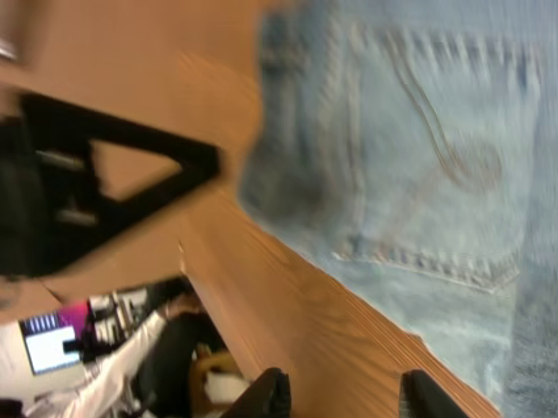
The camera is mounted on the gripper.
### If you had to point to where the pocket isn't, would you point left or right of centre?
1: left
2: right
1: left

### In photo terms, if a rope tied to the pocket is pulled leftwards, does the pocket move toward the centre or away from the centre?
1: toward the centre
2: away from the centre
1: toward the centre

